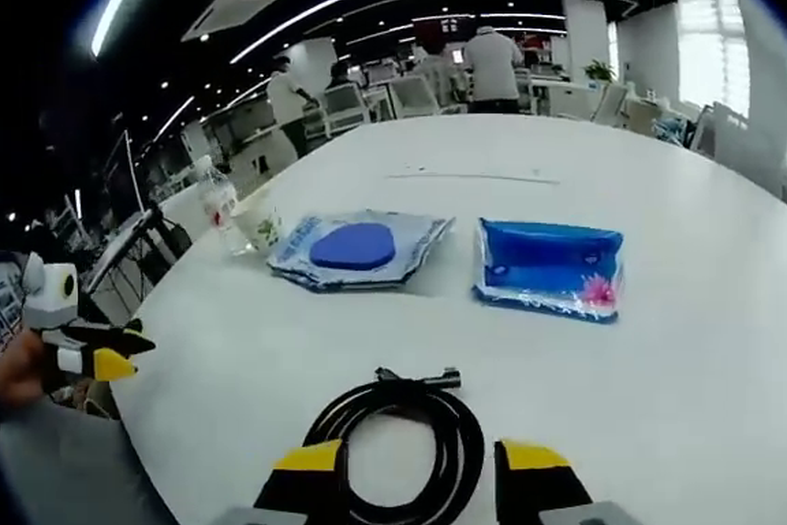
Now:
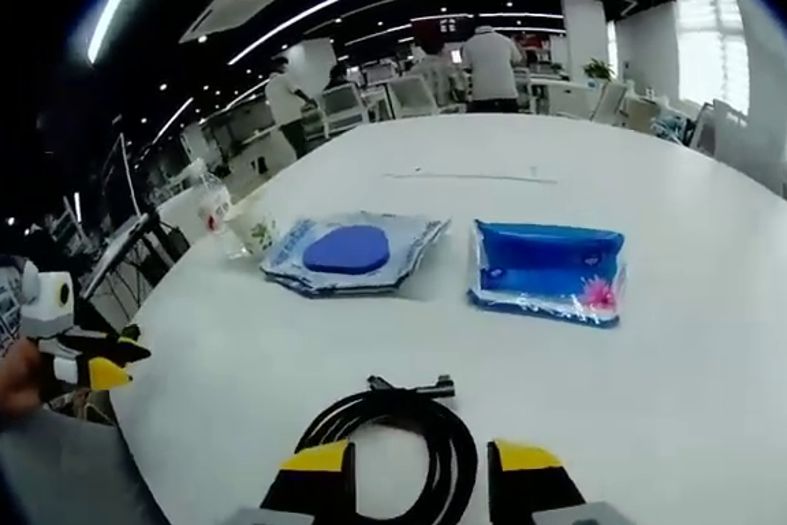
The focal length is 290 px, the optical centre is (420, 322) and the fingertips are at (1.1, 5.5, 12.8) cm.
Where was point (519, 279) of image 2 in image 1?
[522, 276]
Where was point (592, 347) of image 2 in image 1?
[591, 344]
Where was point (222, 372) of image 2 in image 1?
[227, 367]
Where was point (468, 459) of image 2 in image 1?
[475, 448]
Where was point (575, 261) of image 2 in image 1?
[576, 260]
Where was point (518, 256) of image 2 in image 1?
[521, 254]
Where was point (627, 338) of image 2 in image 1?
[627, 335]
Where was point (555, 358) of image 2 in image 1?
[557, 352]
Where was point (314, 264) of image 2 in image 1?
[321, 260]
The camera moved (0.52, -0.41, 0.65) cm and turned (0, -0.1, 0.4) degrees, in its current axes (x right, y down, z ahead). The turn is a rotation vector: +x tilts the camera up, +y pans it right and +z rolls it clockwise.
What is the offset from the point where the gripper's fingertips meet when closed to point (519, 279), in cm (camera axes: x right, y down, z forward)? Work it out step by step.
In image 1: (522, 276)
Lens distortion: small
Corrected for the turn = (522, 276) rotated by (0, 0.1, -0.4) degrees = (522, 275)
Disparity in y = 275 - 279 = -4 px, too small to triangulate
Depth ≈ 22.5 cm
Right of the camera ≈ 8.1 cm
Down from the camera ≈ -3.5 cm
Offset = (right, down, depth) - fingertips = (8.1, -3.5, 22.5) - (1.1, 5.5, 12.8) = (7.0, -9.0, 9.7) cm
Would closing now pinch that exact spot? no
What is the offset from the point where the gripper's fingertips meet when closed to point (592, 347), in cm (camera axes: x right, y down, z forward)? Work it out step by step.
In image 1: (591, 344)
Lens distortion: too large to triangulate
Depth ≈ 18.2 cm
Right of the camera ≈ 12.4 cm
Down from the camera ≈ 1.8 cm
Offset = (right, down, depth) - fingertips = (12.4, 1.8, 18.2) - (1.1, 5.5, 12.8) = (11.3, -3.7, 5.4) cm
Would closing now pinch that exact spot? no
